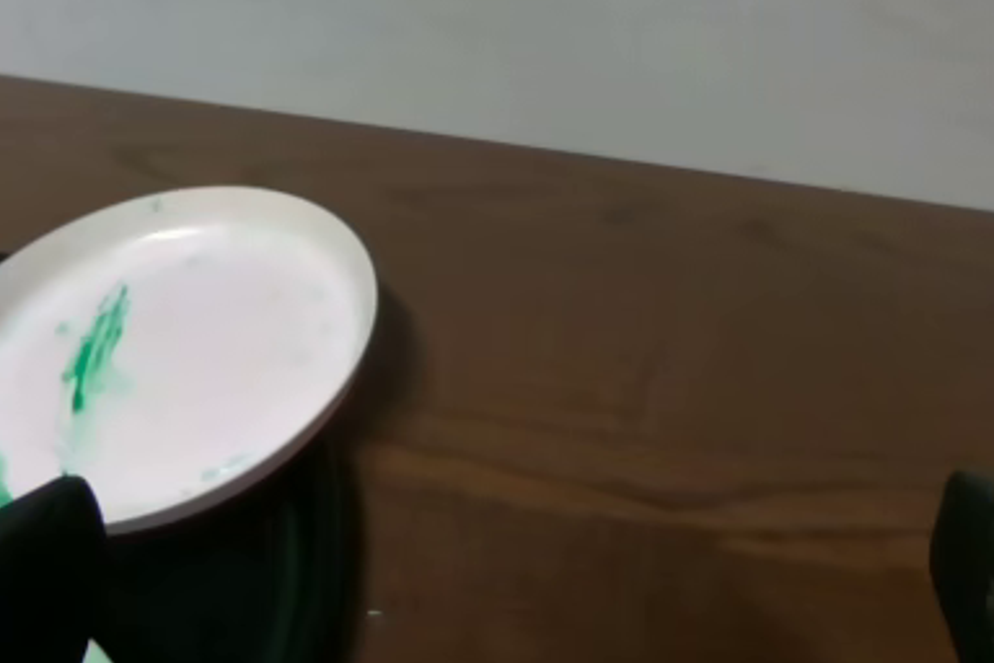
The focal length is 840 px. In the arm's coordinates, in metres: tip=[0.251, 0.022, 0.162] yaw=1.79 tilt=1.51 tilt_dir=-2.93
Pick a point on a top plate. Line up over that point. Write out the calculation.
Top plate: at (138, 361)
Where the gripper would land: below the picture
Gap right in the picture ~ -0.144 m
Gap up in the picture ~ 0.213 m
Picture right, in the arm's axes = (cos(yaw), sin(yaw)) = (cos(1.79), sin(1.79)) = (-0.217, 0.976)
Picture up, in the arm's axes = (-sin(yaw), cos(yaw)) = (-0.976, -0.217)
Move = gap right * picture right + gap up * picture up = -0.144 * (-0.217, 0.976) + 0.213 * (-0.976, -0.217) = (-0.177, -0.187) m
Target = tip + move = (0.251, 0.022) + (-0.177, -0.187) = (0.074, -0.165) m
Distance to move = sqrt((-0.177)**2 + (-0.187)**2) = 0.257 m
Lined up before the move (within 0.02 m)? 0.257 >= 0.02, so no
